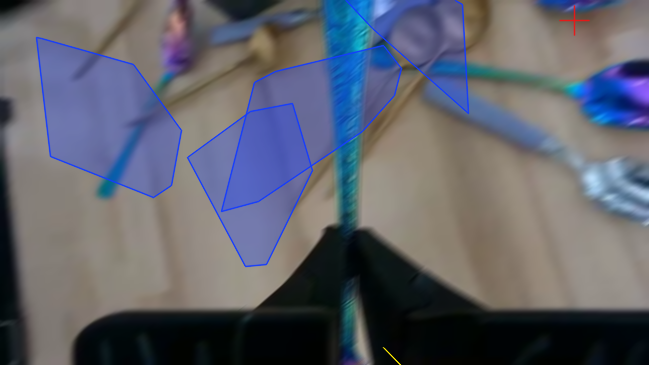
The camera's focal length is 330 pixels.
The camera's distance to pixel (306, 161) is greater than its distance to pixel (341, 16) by 176 mm.
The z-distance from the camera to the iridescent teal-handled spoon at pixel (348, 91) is 96 mm.
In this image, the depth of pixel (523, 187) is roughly 218 mm.
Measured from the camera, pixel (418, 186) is 239 mm away.
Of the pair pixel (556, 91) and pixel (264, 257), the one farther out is pixel (264, 257).
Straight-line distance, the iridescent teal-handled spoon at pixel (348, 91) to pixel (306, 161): 172 mm.
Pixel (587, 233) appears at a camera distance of 206 mm.
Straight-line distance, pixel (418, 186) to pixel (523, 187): 68 mm.
